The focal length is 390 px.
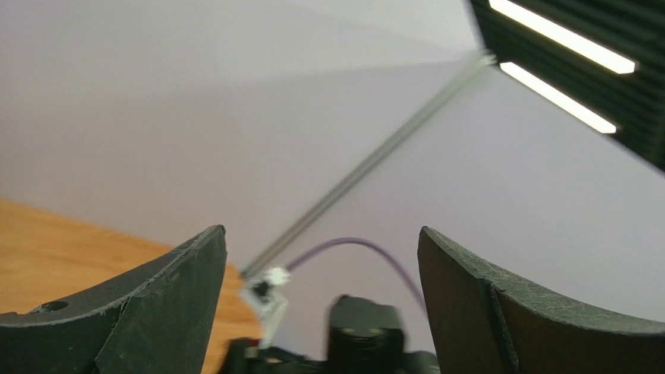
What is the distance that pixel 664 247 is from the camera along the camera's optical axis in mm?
742

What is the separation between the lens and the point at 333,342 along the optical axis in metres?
0.32

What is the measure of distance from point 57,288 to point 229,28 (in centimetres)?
54.2

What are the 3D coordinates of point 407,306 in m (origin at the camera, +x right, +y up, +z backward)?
(0.180, -0.287, -0.925)

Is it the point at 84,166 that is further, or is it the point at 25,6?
the point at 84,166

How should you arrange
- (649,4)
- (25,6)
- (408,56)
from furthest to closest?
(649,4) → (408,56) → (25,6)

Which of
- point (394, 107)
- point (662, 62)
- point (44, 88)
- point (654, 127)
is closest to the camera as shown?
point (44, 88)

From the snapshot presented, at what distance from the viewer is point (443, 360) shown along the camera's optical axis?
119 millimetres

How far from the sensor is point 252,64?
0.76 meters

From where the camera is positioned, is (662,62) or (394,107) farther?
(662,62)

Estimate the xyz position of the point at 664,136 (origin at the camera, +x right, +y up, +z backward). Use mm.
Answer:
(2306, 353, -2710)

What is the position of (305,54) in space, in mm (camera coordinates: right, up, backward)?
(-57, 278, -811)

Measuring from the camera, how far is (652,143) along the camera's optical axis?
2872mm

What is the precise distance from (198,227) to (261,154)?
25.4 cm

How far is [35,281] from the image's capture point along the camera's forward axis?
0.62 m

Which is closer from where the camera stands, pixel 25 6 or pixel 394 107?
pixel 25 6

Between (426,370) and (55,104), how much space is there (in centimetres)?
68.0

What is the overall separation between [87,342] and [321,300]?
1.02 meters

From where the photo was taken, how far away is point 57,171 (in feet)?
2.29

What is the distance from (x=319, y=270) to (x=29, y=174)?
70.2 centimetres

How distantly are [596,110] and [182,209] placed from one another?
351.8 cm

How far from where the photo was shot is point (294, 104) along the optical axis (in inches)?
34.60

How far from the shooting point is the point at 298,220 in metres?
1.17
